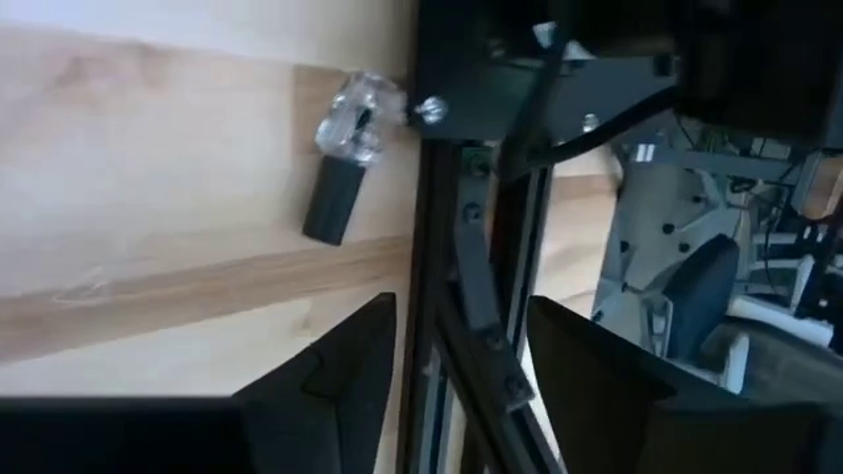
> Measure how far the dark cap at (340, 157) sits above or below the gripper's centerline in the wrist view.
Up by 30mm
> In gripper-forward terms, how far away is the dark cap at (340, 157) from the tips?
55mm
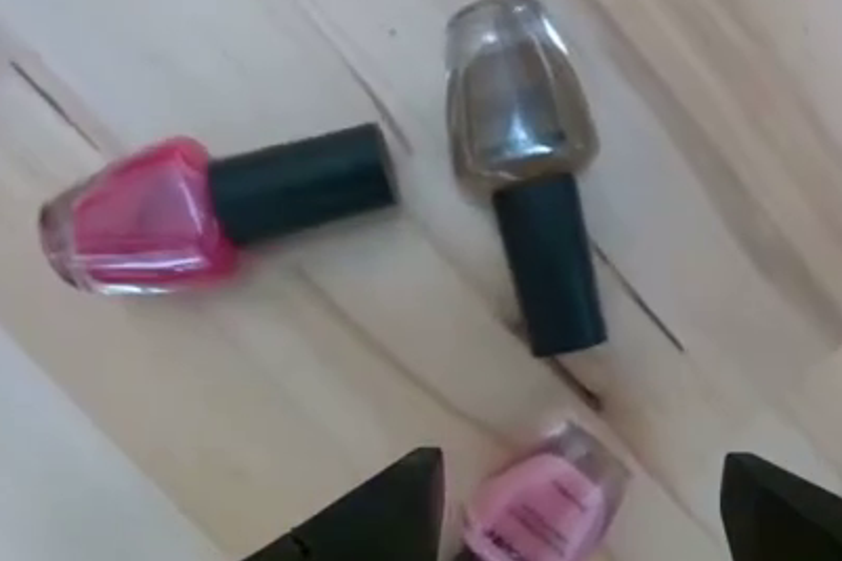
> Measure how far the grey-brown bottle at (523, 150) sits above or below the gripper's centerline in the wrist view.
Up by 48mm
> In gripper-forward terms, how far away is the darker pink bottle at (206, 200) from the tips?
31mm
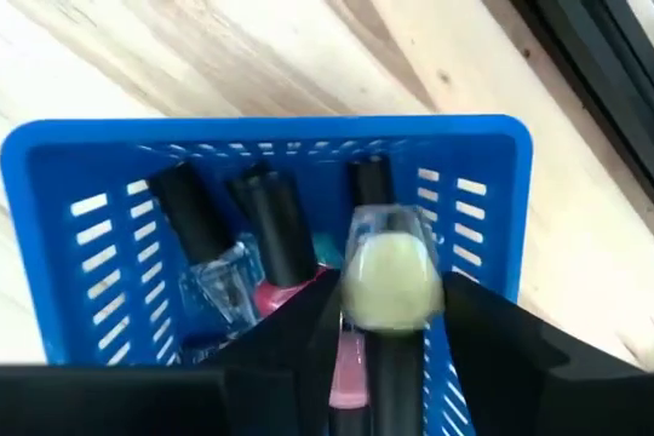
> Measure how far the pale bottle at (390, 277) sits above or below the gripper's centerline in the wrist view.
Up by 10mm
